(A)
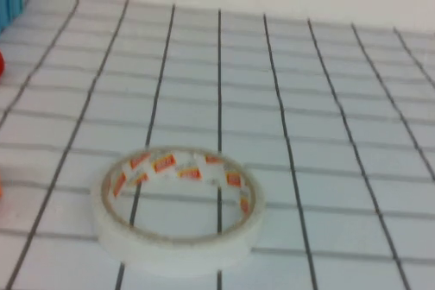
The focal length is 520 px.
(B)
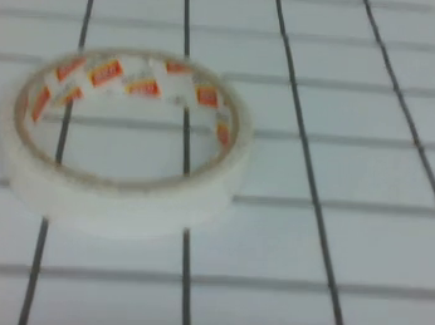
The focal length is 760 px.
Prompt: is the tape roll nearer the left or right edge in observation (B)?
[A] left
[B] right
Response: A

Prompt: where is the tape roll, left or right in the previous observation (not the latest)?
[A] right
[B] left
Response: B

